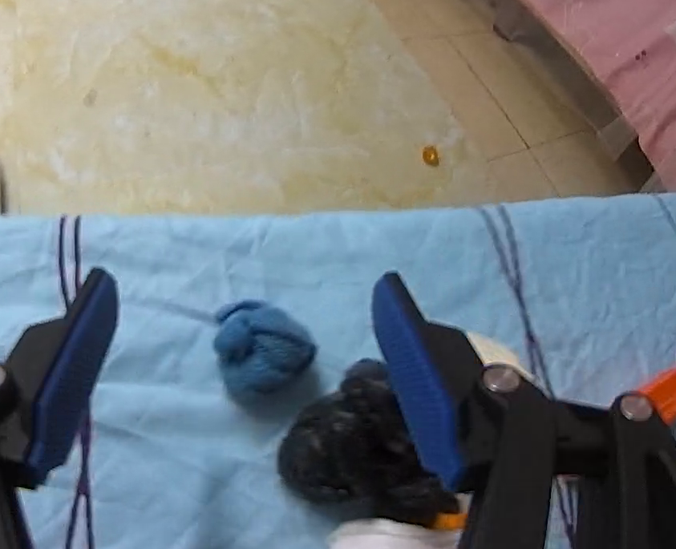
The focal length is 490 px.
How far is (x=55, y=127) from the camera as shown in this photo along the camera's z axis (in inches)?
40.33

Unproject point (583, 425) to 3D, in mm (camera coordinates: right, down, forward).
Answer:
(46, 30, 81)

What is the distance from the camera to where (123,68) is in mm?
1146

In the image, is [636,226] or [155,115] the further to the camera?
[155,115]

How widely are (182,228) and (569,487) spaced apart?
0.22 metres

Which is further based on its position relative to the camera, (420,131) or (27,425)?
(420,131)

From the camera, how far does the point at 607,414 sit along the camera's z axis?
0.270 ft

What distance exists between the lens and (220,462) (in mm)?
173

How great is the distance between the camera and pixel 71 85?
3.544 ft

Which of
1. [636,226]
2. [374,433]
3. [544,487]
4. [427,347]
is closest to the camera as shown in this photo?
[544,487]

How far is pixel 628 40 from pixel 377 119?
79.7 cm

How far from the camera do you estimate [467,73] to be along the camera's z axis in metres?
1.48

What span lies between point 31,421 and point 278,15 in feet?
5.08

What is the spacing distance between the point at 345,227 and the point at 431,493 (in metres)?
0.12

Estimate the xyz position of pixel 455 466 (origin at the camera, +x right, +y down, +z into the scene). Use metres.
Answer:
(0.020, 0.032, 0.075)

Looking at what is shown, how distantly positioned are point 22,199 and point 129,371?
0.99 m

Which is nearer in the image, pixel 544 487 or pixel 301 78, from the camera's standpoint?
pixel 544 487

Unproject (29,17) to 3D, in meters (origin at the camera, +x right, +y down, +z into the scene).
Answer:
(-0.923, -0.752, 1.128)

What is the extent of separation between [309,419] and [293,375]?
0.02m

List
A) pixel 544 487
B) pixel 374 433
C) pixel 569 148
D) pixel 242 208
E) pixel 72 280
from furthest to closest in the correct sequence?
pixel 569 148 > pixel 242 208 > pixel 72 280 > pixel 374 433 > pixel 544 487

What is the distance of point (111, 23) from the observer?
119.6 centimetres

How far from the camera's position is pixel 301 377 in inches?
7.67

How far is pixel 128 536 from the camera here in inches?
6.00
